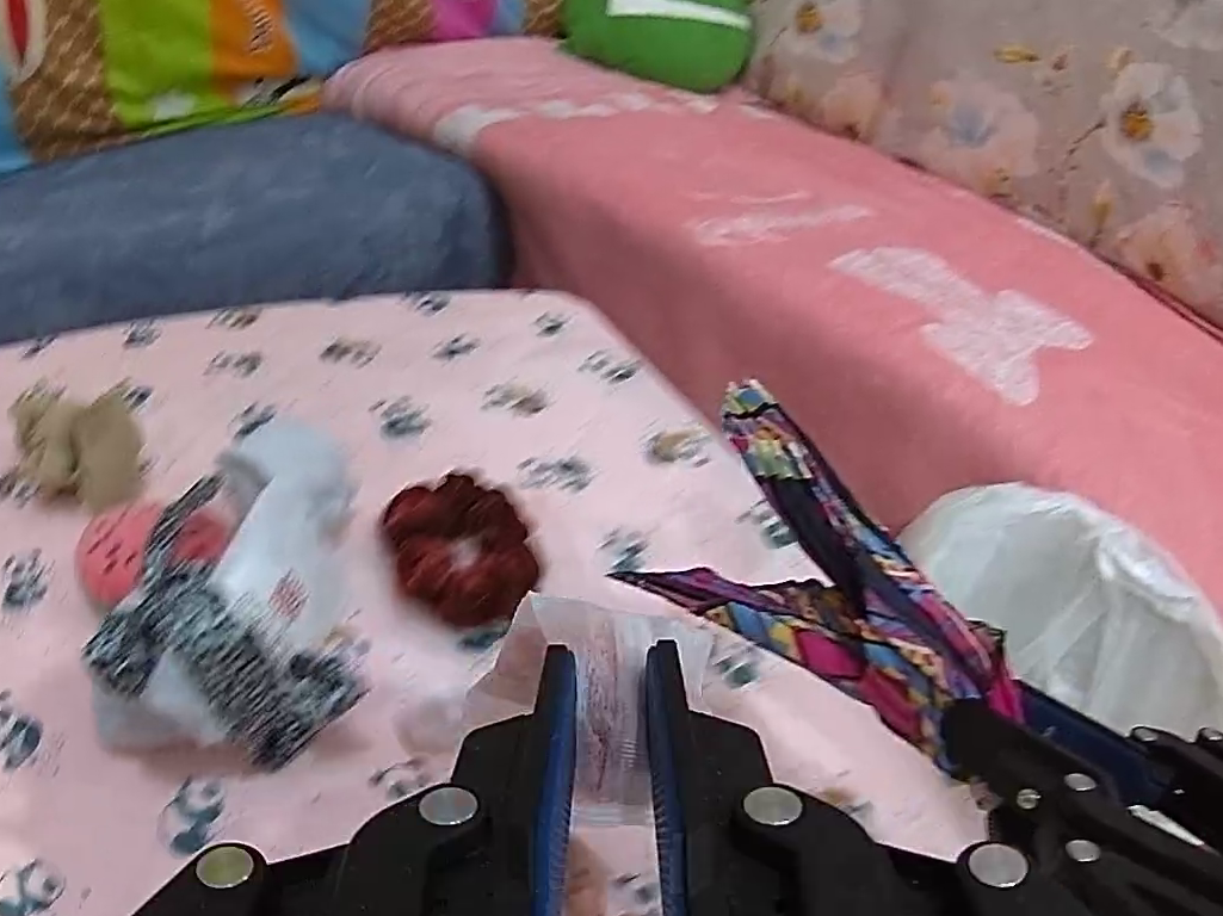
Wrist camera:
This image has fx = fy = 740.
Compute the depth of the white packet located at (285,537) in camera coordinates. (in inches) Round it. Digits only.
11

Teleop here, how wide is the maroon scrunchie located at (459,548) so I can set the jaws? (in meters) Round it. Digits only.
0.06

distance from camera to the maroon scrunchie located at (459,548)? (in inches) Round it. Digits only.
13

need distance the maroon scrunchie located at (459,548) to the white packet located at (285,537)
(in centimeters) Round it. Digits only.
8

